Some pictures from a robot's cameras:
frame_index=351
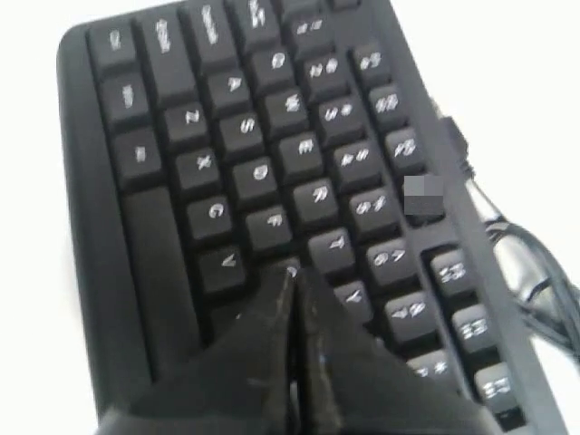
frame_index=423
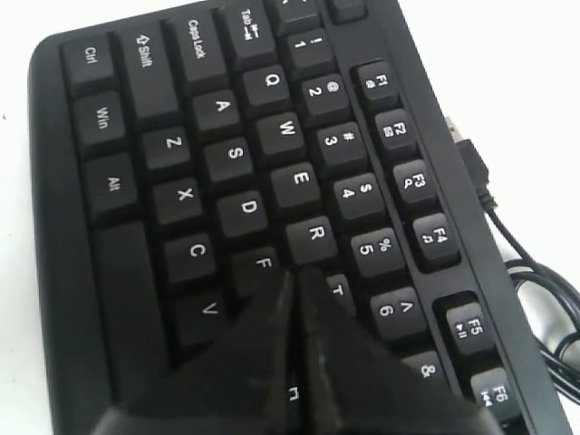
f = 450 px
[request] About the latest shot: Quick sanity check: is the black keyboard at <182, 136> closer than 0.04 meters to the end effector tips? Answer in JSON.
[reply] {"estimate": false}
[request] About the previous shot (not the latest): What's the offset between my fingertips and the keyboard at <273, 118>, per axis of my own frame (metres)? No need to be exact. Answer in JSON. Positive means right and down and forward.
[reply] {"right_m": -0.01, "down_m": -0.04, "forward_m": 0.07}
